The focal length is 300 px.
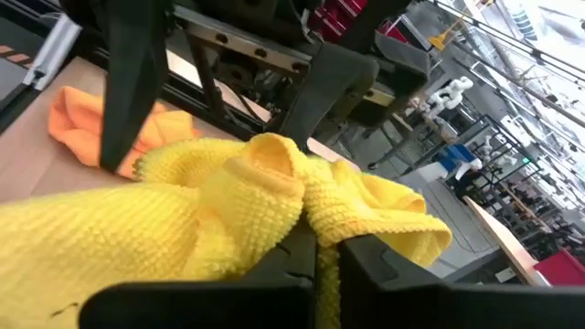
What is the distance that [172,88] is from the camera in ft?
1.645

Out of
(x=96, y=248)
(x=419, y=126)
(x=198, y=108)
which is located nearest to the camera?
(x=96, y=248)

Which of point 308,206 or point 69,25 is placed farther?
point 69,25

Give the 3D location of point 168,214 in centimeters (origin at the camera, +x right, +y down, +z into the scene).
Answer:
(-3.7, 1.4, 8.5)

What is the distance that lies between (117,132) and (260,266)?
0.087 m

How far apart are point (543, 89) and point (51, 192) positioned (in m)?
5.162

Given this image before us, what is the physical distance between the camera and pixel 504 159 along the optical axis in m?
4.170

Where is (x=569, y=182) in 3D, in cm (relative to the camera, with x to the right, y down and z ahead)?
(346.5, 20.5, 372.4)

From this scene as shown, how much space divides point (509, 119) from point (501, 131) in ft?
0.623

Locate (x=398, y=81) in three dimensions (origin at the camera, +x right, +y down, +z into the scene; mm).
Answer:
(50, -42, 145)

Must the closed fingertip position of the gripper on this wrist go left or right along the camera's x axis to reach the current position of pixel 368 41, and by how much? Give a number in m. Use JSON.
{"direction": "right", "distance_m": 0.021}

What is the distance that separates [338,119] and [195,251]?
0.321ft

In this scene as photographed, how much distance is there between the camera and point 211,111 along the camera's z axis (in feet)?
1.726

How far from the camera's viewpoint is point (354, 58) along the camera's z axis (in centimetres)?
11.6

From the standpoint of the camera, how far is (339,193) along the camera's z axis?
0.092 metres

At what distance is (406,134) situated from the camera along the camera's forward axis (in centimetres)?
361.3

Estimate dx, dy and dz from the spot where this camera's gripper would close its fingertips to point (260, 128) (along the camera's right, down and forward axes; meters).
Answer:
(-0.083, -0.095, 0.496)

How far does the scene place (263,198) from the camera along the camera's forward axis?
8.3 cm

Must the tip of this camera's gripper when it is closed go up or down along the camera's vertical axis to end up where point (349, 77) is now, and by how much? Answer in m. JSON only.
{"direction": "up", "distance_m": 0.054}

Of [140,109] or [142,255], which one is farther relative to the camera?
[140,109]

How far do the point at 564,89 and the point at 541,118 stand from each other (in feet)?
1.354

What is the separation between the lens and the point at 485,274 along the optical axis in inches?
80.20

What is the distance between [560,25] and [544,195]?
2.090 m

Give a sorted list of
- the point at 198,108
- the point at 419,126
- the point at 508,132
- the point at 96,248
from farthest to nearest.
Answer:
the point at 508,132 → the point at 419,126 → the point at 198,108 → the point at 96,248

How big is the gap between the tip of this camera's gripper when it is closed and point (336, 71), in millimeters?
58

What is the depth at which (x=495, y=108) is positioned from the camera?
4.188 m

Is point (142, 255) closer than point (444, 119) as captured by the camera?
Yes
